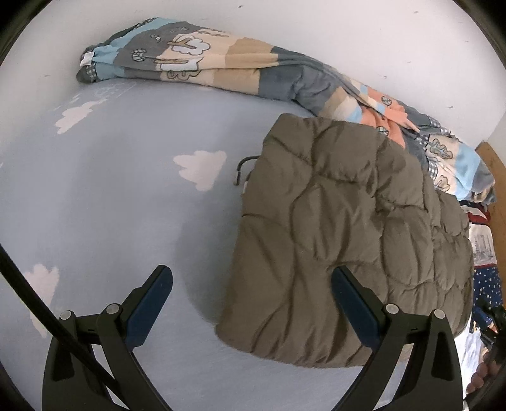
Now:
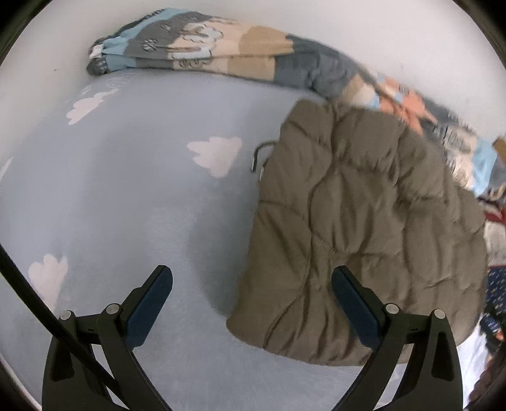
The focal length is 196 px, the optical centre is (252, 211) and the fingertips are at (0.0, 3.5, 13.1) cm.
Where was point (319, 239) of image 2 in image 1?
[301, 248]
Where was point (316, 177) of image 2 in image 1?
[297, 190]
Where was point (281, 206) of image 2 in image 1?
[264, 219]
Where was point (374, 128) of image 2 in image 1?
[353, 141]
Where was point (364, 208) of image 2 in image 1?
[342, 219]
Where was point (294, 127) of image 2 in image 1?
[276, 142]
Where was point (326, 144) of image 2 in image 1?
[306, 158]
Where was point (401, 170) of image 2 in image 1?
[379, 181]
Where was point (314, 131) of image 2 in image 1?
[295, 146]
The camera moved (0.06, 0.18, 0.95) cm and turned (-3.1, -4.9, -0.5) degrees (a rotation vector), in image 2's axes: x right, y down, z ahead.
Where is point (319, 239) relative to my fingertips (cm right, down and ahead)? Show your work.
In image 1: (301, 248)
Lens distortion: small
Corrected for the turn = (301, 248) rotated by (3.1, 4.9, 0.5) degrees = (318, 238)
Disparity in x = 318 - 319 = -1 px, too small to triangulate
Depth: about 13.3 cm
Right of the camera: about 4.8 cm
Down from the camera: about 2.0 cm
Offset = (right, down, depth) - fingertips = (4.8, 2.0, 13.3) - (0.0, 3.5, 13.1) = (4.8, -1.5, 0.2) cm
Is that point where the fingertips would close? maybe
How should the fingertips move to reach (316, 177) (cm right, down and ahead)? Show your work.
In image 1: (297, 190)
Lens distortion: small
Corrected for the turn = (297, 190) rotated by (3.1, 4.9, 0.5) degrees = (316, 179)
Disparity in y = 179 - 177 = 2 px, too small to triangulate
Depth: about 15.7 cm
Right of the camera: about 5.4 cm
Down from the camera: about -2.9 cm
Offset = (right, down, depth) - fingertips = (5.4, -2.9, 15.7) - (0.0, 3.5, 13.1) = (5.4, -6.4, 2.6) cm
Is that point where the fingertips would close? no
